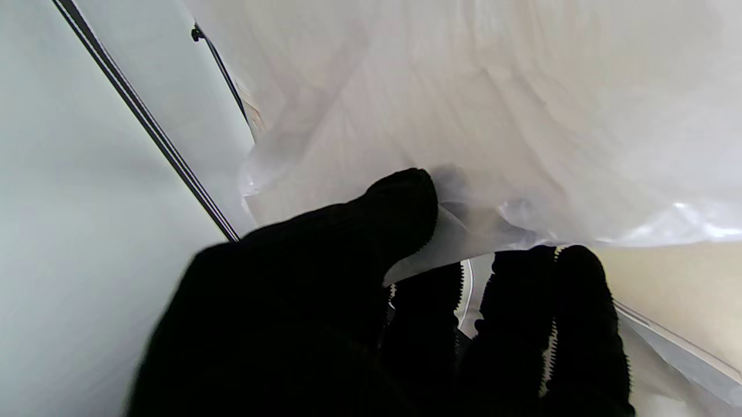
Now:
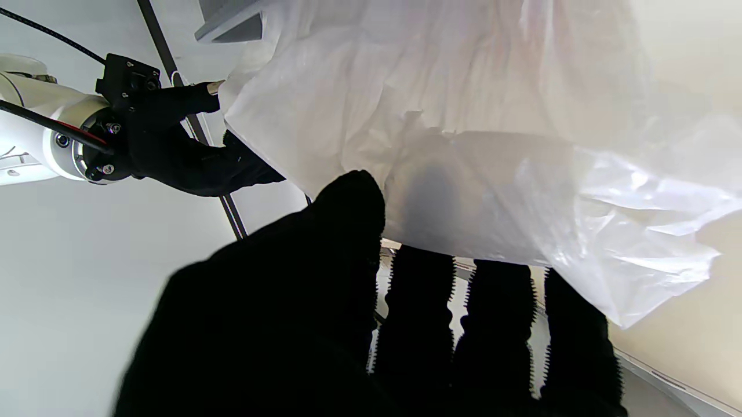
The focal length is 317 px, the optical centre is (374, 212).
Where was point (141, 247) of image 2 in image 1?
[16, 138]
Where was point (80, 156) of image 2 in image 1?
out of view
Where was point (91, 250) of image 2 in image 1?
out of view
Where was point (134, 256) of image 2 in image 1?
[11, 150]
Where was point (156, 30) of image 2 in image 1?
out of view
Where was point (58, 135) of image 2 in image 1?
out of view
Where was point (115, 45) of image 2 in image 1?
out of view
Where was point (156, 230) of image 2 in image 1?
[33, 117]
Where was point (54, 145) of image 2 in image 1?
out of view
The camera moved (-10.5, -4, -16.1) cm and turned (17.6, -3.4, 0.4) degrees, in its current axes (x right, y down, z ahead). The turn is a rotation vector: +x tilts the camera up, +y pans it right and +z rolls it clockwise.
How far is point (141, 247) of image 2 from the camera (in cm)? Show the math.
Same point in image 1: (16, 138)
Lens distortion: too large to triangulate
Depth by eye ≈ 102.1 cm
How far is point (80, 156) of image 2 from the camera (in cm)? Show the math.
Same point in image 1: out of view, so can't triangulate
Depth by eye ≈ 25.3 cm
